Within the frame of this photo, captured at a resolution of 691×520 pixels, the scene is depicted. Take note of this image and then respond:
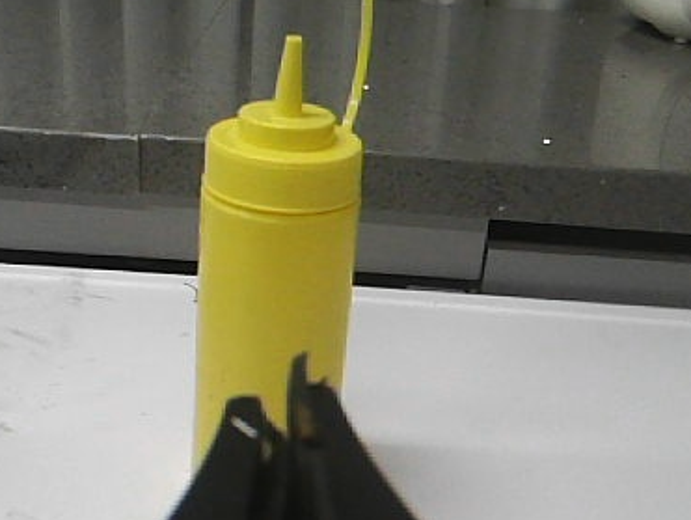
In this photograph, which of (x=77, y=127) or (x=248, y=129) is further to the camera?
(x=77, y=127)

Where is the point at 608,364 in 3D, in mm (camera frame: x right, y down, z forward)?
(149, 59, 544)

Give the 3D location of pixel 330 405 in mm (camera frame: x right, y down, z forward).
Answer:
(-2, 17, 109)

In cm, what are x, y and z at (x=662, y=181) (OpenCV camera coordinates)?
(18.9, -4.8, 56.9)

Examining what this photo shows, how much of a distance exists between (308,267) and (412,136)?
0.278 meters

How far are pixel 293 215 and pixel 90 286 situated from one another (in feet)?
0.927

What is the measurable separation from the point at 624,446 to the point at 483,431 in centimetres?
6.9

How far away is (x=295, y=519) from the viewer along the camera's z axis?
0.305 ft

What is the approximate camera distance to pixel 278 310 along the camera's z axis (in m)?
0.343

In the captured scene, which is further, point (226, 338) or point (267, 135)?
point (226, 338)

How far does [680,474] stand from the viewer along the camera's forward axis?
458 mm

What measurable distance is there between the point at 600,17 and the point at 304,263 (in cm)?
88.8

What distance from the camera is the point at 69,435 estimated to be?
0.434 metres

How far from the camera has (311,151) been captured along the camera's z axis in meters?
0.331

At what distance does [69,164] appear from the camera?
0.554 metres

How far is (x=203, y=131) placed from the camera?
1.878ft

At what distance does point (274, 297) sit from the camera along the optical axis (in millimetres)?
340

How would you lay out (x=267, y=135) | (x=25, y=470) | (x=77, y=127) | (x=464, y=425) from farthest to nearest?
(x=77, y=127) → (x=464, y=425) → (x=25, y=470) → (x=267, y=135)

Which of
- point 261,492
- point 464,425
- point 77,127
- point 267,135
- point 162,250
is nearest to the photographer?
point 261,492

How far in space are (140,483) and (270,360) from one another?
0.339ft

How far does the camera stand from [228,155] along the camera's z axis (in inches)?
12.76

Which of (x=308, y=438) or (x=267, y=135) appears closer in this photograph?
(x=308, y=438)

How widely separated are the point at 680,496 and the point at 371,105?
1.104 ft
